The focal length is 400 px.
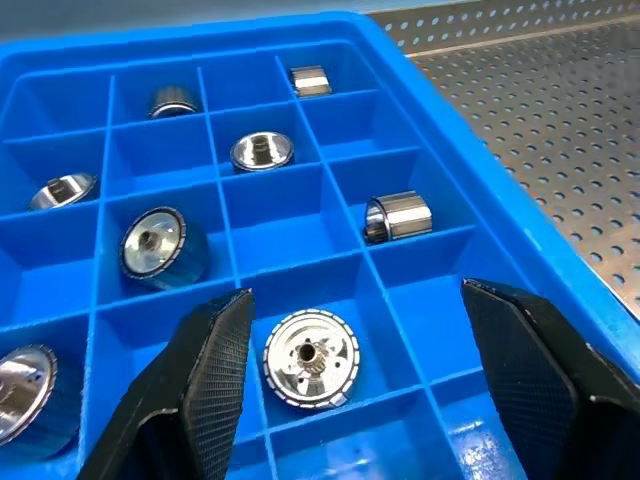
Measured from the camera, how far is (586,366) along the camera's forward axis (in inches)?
2.54

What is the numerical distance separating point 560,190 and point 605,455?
12.03 inches

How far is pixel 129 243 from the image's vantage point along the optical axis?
0.622 ft

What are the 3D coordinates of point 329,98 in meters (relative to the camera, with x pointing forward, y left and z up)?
(0.238, -0.005, 0.087)

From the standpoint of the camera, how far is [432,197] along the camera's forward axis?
213 millimetres

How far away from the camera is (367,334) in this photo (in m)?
0.19

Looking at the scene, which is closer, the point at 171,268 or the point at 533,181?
the point at 171,268

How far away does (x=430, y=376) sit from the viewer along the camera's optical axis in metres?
0.18

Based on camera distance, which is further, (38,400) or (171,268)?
(171,268)

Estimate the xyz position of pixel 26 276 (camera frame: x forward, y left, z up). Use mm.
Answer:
(203, 154, -18)

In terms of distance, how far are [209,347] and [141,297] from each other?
0.10 m

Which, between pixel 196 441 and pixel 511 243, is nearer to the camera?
pixel 196 441

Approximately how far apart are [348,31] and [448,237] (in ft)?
0.54

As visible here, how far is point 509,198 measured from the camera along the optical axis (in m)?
0.16

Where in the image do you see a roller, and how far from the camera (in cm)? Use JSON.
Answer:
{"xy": [310, 358], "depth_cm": 16.9}

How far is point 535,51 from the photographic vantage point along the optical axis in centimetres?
46.3

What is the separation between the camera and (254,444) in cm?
13.0

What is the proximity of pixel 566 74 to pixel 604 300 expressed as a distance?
1.332 ft
